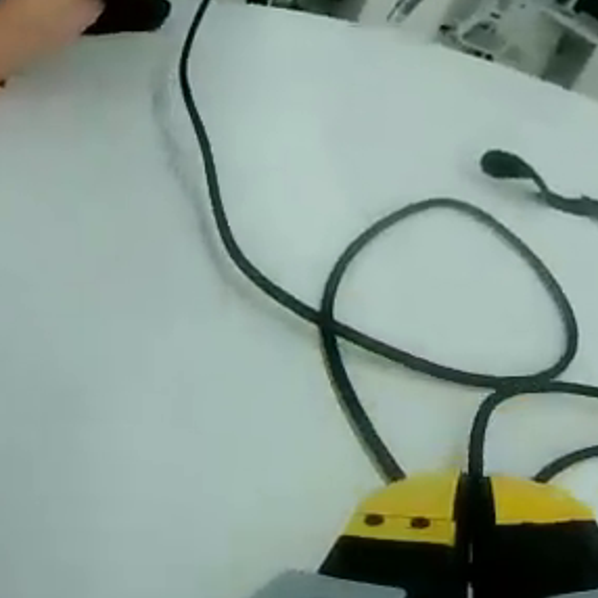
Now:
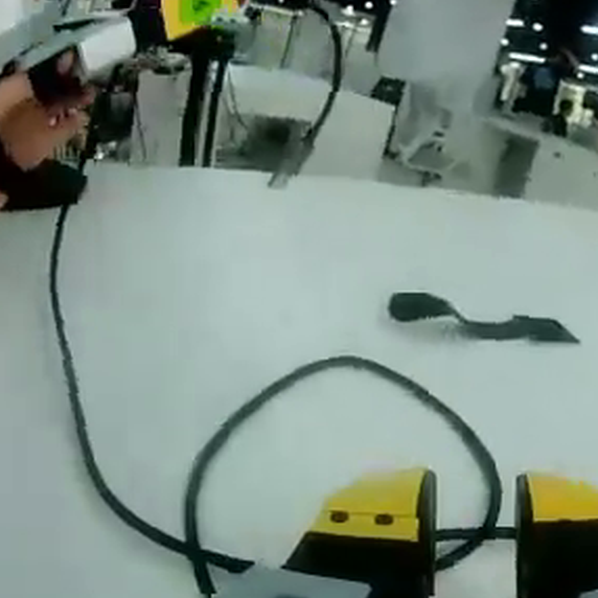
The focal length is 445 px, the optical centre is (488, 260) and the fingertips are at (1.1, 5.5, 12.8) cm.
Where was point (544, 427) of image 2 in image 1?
out of view
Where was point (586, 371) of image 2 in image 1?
out of view
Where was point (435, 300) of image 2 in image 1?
[523, 163]
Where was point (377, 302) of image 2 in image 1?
[466, 157]
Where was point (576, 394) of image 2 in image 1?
out of view
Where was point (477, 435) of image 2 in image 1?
[559, 285]
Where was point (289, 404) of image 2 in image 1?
[405, 234]
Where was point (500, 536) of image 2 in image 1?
[566, 390]
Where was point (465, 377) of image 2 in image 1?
[542, 238]
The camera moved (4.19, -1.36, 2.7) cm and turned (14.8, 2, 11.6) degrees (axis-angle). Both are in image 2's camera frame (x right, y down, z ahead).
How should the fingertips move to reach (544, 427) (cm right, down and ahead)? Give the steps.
In image 1: out of view, so can't triangulate
Estimated depth ≈ 21.2 cm
Right of the camera ≈ 2.8 cm
Down from the camera ≈ 8.5 cm
Offset = (right, down, depth) - fingertips = (2.8, 8.5, 21.2) - (1.1, 5.5, 12.8) = (1.7, 3.0, 8.4) cm
Between the fingers? no
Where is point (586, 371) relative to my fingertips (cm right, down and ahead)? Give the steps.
In image 1: out of view, so can't triangulate
Estimated depth ≈ 27.7 cm
Right of the camera ≈ 6.3 cm
Down from the camera ≈ 7.2 cm
Offset = (right, down, depth) - fingertips = (6.3, 7.2, 27.7) - (1.1, 5.5, 12.8) = (5.2, 1.7, 14.9) cm
Between the fingers? no
